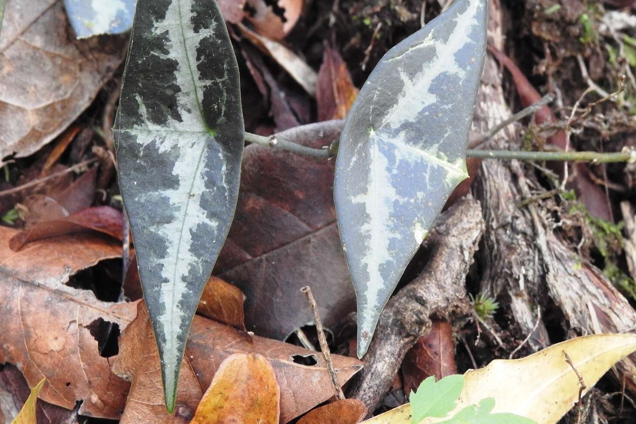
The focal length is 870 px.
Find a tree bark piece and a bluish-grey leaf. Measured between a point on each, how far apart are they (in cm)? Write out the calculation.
Tree bark piece: pixel (424, 300), depth ≈ 17.9 cm
Bluish-grey leaf: pixel (176, 137), depth ≈ 16.8 cm
Gap across the image ≈ 5.9 cm
Depth gap = 17.9 - 16.8 = 1.1 cm
Straight-line distance = √(gap across the image² + depth gap²) = √(5.9² + 1.1²) = 6.0 cm
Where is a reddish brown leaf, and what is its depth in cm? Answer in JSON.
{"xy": [287, 238], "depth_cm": 18.6}
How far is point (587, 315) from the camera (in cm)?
18.7
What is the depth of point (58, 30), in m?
0.202
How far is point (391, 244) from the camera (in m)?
0.157
